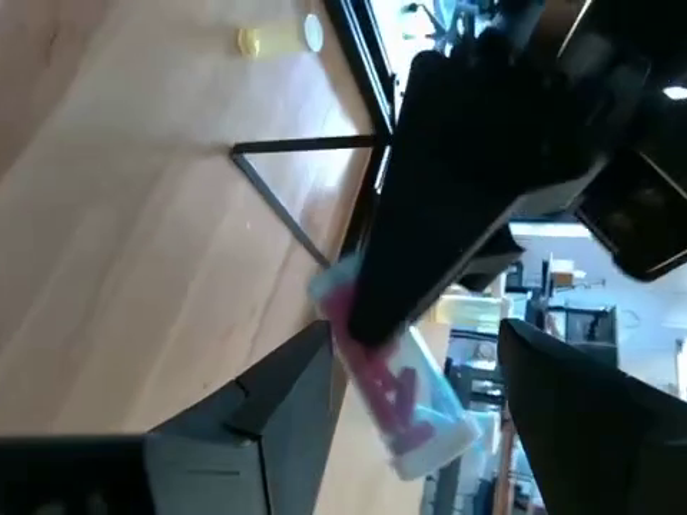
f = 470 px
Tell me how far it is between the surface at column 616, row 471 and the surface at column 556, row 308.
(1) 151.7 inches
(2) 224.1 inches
1
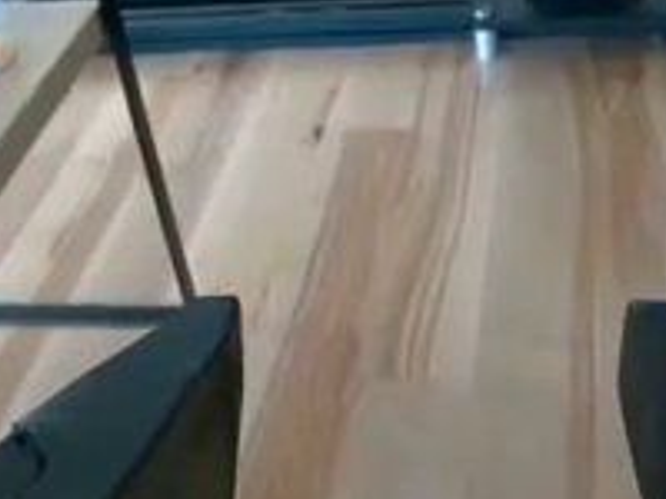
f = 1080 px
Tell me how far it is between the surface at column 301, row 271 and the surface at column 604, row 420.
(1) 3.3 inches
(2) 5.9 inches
2
